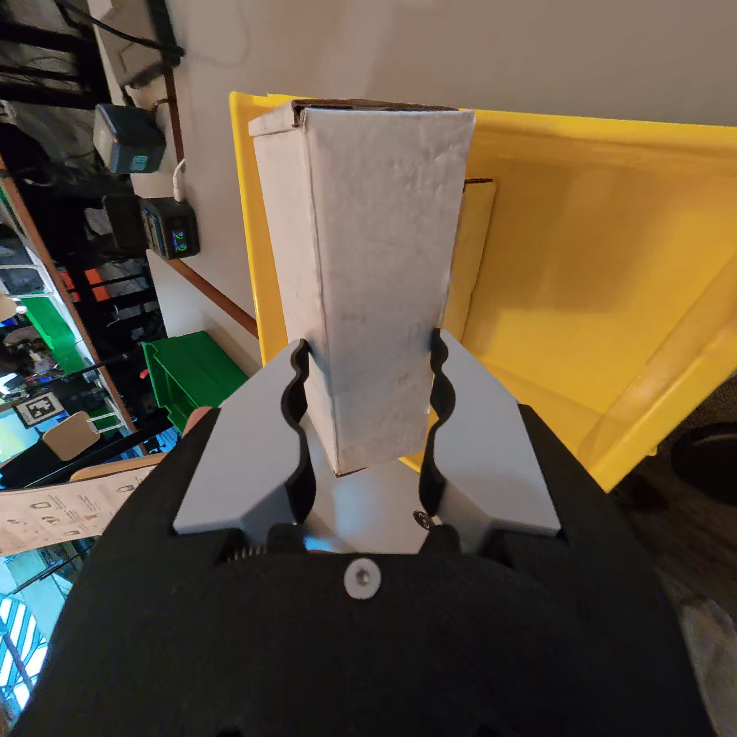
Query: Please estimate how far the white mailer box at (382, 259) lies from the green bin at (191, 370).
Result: roughly 519 mm
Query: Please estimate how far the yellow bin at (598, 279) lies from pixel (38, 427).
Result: roughly 4308 mm
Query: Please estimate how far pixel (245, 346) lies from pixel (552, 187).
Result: roughly 470 mm
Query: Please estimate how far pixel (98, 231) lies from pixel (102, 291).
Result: roughly 1094 mm
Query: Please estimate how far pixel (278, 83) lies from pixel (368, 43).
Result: roughly 102 mm
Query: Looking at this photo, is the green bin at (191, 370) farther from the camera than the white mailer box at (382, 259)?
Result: yes
